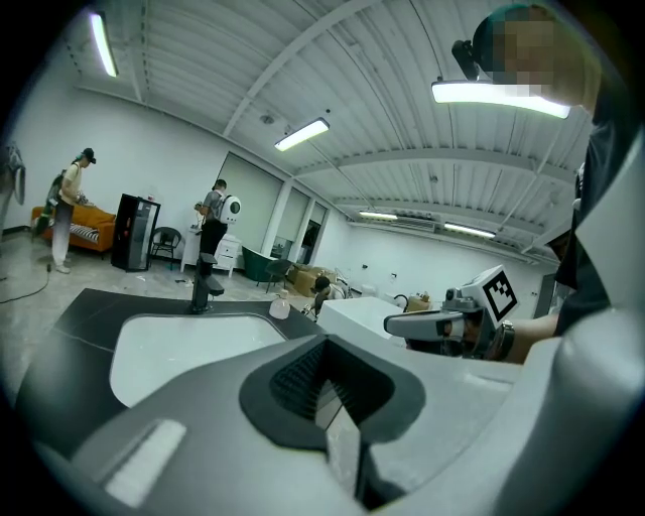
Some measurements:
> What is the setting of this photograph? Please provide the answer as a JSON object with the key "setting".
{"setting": "a large indoor room with white walls, a ribbed white ceiling and bright ceiling lights"}
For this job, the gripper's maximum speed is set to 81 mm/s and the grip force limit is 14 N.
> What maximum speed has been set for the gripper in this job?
81 mm/s
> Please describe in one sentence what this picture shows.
A wide-angle view past a grey gripper shows a large white room with a dark tabletop holding a white panel, a person at the right beside a device bearing a black-and-white marker, and other people in the background.
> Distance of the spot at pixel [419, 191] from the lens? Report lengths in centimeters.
Approximately 272 cm.
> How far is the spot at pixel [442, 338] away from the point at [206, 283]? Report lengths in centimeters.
Approximately 51 cm.
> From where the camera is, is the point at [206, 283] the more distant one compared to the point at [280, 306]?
No.
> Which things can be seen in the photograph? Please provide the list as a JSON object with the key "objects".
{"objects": ["grey gripper", "dark tabletop", "white panel", "black-and-white square marker", "orange sofa", "black cabinet", "chairs", "white drawer unit", "ceiling lights", "people"]}
